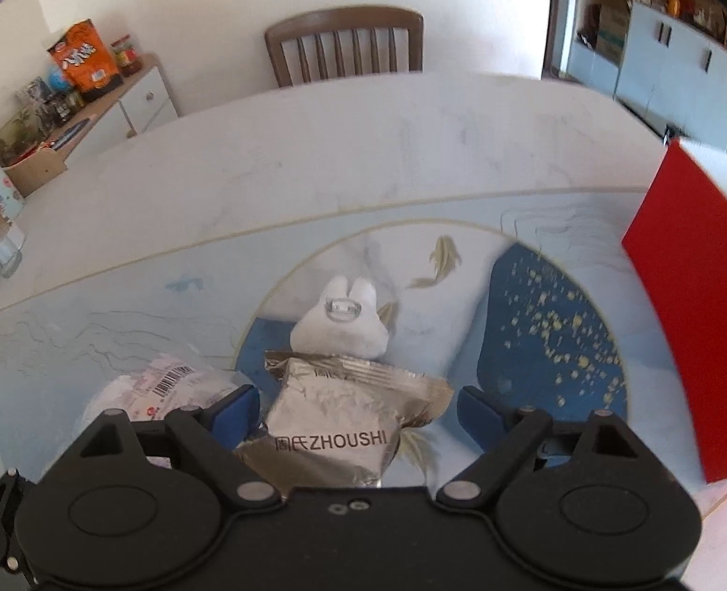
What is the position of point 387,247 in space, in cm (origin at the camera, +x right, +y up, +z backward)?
(1.6, 3.3, -23.8)

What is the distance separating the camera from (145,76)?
689mm

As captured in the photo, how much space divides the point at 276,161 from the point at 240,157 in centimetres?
4.8

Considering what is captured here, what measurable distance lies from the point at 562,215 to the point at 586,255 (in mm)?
42

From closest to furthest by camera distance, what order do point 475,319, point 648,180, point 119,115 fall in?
1. point 475,319
2. point 648,180
3. point 119,115

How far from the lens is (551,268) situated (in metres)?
0.216

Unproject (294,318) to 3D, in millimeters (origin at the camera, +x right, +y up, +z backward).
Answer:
(-43, -14, -214)

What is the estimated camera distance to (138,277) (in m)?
0.255

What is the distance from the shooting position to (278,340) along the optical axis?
20.6cm

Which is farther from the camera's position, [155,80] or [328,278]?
[155,80]

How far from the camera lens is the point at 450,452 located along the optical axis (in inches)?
6.28

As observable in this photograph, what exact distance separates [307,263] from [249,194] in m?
0.106

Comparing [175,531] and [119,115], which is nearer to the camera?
[175,531]

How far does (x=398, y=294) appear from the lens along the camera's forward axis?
0.707 feet

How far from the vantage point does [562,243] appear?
0.227 m

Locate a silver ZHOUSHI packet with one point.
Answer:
(335, 425)

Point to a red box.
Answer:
[687,289]

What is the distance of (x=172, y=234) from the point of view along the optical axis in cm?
27.5

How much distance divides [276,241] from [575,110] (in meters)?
0.415

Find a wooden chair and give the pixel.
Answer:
(344, 19)
